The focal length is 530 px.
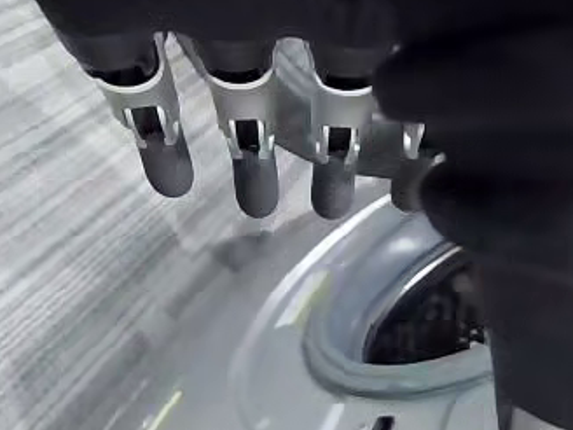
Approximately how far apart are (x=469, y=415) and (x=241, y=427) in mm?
214

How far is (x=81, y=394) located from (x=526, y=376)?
637 millimetres

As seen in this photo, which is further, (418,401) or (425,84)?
(418,401)

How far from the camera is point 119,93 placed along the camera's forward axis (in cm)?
13.7

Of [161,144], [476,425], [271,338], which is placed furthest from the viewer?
[271,338]

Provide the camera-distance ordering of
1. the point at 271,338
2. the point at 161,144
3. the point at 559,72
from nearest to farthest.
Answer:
the point at 559,72 < the point at 161,144 < the point at 271,338

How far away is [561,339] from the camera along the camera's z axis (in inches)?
2.21

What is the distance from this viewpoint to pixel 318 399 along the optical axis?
38.0 cm

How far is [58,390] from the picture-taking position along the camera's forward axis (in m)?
0.601

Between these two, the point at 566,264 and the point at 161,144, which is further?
the point at 161,144

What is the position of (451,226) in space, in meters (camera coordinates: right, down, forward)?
(0.020, 0.001, 0.063)

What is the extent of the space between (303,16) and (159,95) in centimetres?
7.6

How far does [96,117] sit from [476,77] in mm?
751

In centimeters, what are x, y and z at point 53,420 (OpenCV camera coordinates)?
(-25.2, 22.5, 58.7)

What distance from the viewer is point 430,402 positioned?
299mm

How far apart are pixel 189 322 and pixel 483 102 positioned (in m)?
0.707

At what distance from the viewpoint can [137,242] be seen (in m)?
0.722

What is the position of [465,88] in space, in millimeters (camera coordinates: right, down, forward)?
(19, -13, 56)

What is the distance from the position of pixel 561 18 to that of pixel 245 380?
0.486m

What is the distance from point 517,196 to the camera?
0.054m

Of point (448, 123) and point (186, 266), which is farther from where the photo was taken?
point (186, 266)

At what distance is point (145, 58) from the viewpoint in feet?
0.394

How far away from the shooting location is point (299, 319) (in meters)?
0.536
